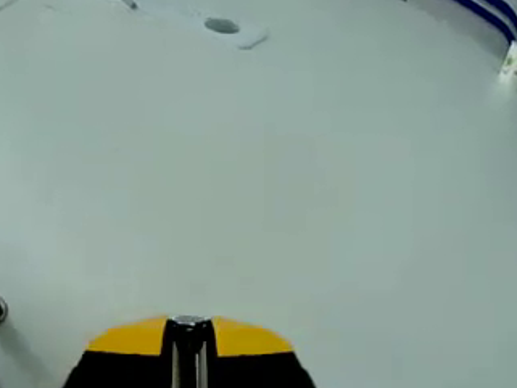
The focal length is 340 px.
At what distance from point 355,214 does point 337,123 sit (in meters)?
0.093

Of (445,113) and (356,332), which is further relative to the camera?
(445,113)

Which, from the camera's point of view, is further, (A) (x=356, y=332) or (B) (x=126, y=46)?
(B) (x=126, y=46)

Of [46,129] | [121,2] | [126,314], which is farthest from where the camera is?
[121,2]

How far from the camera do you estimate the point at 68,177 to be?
0.601ft

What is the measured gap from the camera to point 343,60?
14.20 inches

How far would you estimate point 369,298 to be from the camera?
0.599 ft

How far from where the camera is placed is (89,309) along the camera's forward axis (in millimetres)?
141

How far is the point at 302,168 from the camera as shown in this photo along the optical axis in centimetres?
23.4

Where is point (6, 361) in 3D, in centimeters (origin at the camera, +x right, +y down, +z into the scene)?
(-11.1, 8.3, 11.1)

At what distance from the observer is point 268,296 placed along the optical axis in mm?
171

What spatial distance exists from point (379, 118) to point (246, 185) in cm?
16.3

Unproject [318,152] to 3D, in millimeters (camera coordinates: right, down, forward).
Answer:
(45, -30, 248)

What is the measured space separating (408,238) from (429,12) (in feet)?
6.324

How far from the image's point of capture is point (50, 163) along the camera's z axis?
0.185 meters

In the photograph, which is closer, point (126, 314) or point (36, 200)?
point (126, 314)

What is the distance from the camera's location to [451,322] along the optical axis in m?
0.183

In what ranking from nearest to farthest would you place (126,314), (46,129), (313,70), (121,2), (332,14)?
(126,314) → (46,129) → (313,70) → (121,2) → (332,14)

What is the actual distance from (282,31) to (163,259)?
1.049 ft

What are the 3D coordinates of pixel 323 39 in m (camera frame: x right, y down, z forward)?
(0.087, -0.188, 0.387)

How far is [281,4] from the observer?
44.6cm

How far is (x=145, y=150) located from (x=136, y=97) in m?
0.060

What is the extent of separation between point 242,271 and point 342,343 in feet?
0.220
